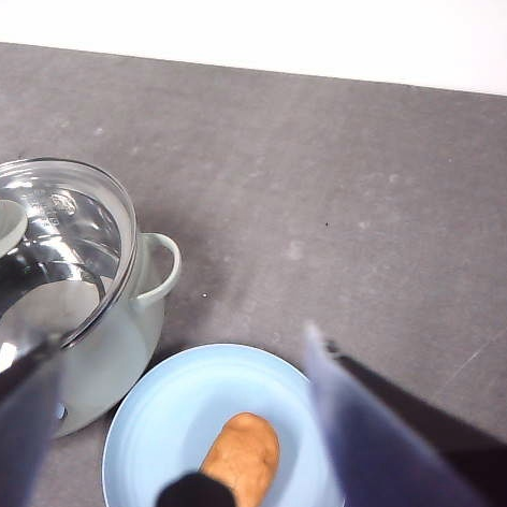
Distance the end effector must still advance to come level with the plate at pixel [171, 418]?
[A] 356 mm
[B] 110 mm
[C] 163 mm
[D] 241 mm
[D]
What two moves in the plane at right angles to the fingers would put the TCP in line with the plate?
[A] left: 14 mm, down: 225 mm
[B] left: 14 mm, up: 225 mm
[A]
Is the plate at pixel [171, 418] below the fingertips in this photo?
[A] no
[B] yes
[B]
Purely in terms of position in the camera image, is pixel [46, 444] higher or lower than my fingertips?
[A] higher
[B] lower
[B]
